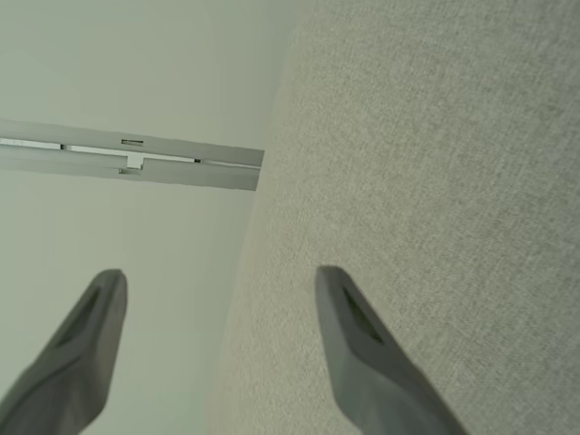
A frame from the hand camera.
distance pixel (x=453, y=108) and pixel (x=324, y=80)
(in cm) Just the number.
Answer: 13.5
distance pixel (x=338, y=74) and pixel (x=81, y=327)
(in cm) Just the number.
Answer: 25.4
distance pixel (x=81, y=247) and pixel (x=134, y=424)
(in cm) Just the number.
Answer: 48.9
